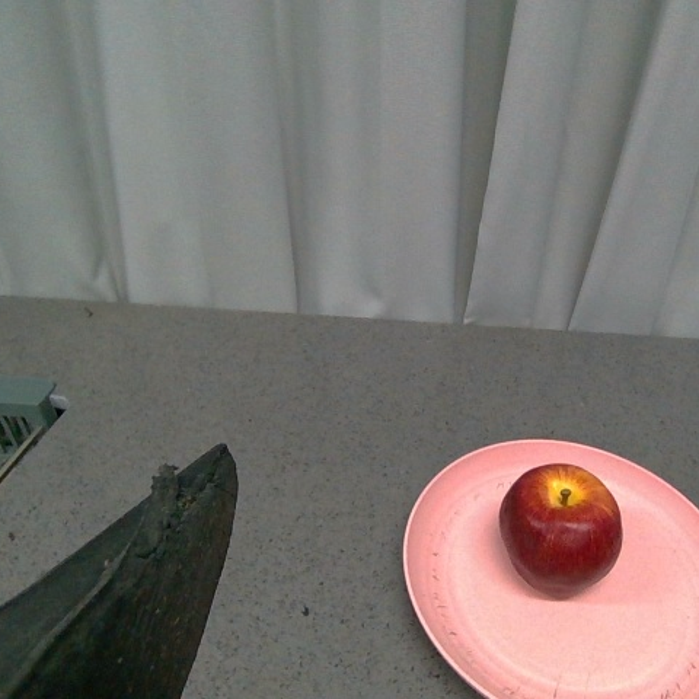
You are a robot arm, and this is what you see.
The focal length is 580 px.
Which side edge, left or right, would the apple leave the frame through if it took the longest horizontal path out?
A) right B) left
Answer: B
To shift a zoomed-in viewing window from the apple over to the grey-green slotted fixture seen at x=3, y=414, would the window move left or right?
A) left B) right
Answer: A
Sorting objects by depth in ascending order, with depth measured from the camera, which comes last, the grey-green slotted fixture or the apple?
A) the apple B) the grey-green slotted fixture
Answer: B
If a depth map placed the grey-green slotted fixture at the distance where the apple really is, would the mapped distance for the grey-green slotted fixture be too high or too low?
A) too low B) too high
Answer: A
